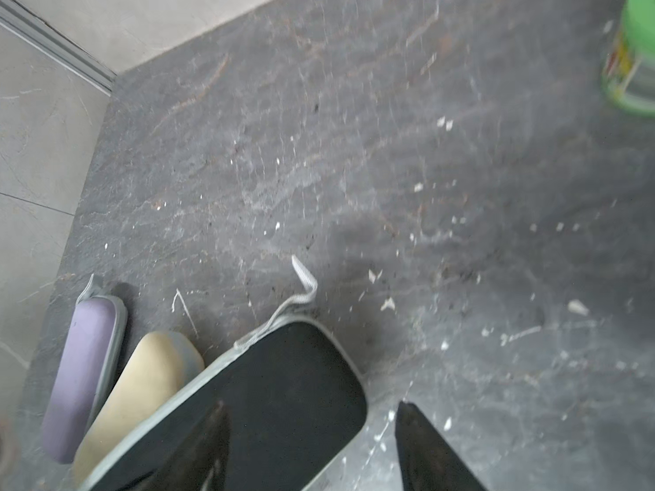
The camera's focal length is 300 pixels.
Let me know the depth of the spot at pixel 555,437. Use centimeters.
17.2
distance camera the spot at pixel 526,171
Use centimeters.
20.9
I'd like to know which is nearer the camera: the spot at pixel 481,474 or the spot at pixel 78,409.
spot at pixel 481,474
